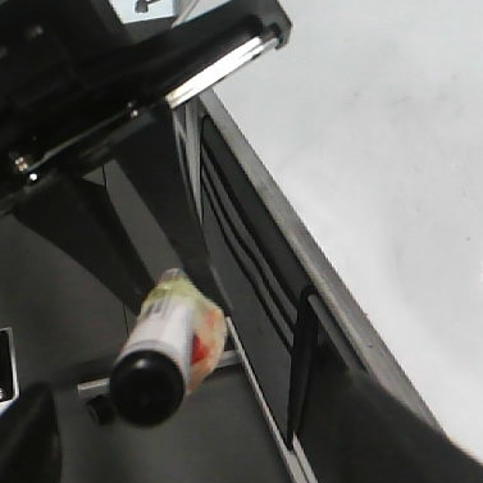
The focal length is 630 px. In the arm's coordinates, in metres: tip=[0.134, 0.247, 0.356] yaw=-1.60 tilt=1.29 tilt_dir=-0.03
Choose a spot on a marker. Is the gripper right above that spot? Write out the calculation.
Marker: at (156, 363)
Where the gripper would land: (202, 423)
Offset right in the image ≈ -0.008 m
Offset up in the image ≈ 0.003 m
Image right, in the arm's axes = (cos(yaw), sin(yaw)) = (cos(-1.60), sin(-1.60)) = (-0.029, -1.000)
Image up, in the arm's axes = (-sin(yaw), cos(yaw)) = (1.000, -0.029)
Move = offset right * image right + offset up * image up = -0.008 * (-0.029, -1.000) + 0.003 * (1.000, -0.029) = (0.003, 0.008) m
Target = tip + move = (0.134, 0.247) + (0.003, 0.008) = (0.137, 0.255) m
Distance to move = sqrt(0.003^2 + 0.008^2) = 0.009 m
Lined up (within 0.02 m)? 0.009 < 0.02, so yes
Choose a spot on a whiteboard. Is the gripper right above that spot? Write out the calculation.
Whiteboard: at (450, 151)
Where the gripper would land: (202, 423)
Offset right in the image ≈ 0.177 m
Offset up in the image ≈ 0.314 m
Image right, in the arm's axes = (cos(yaw), sin(yaw)) = (cos(-1.60), sin(-1.60)) = (-0.029, -1.000)
Image up, in the arm's axes = (-sin(yaw), cos(yaw)) = (1.000, -0.029)
Move = offset right * image right + offset up * image up = 0.177 * (-0.029, -1.000) + 0.314 * (1.000, -0.029) = (0.309, -0.186) m
Target = tip + move = (0.134, 0.247) + (0.309, -0.186) = (0.443, 0.061) m
Distance to move = sqrt(0.309^2 + (-0.186)^2) = 0.361 m
Lined up (within 0.02 m)? 0.361 >= 0.02, so no
